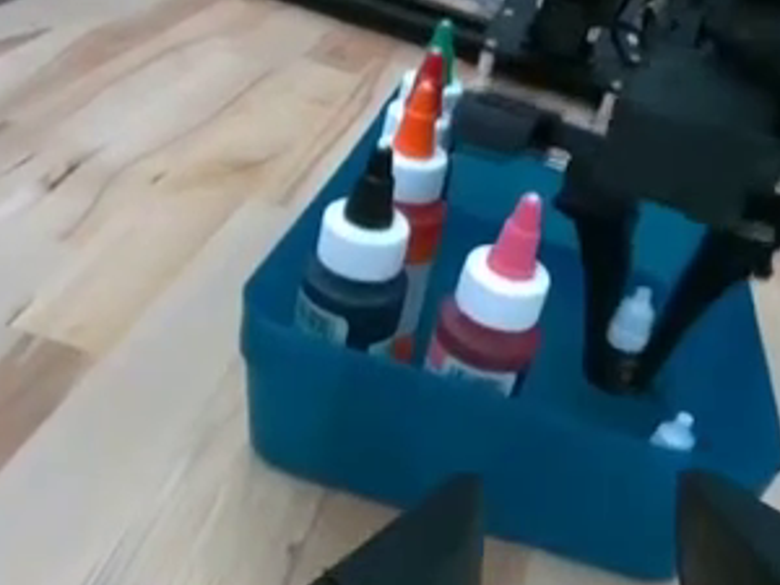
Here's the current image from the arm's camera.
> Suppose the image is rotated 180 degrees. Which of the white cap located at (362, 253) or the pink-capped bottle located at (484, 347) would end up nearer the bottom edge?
the white cap
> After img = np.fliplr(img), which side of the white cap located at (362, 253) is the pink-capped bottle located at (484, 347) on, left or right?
left
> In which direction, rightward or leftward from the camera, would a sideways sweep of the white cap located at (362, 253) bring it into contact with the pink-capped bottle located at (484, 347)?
rightward
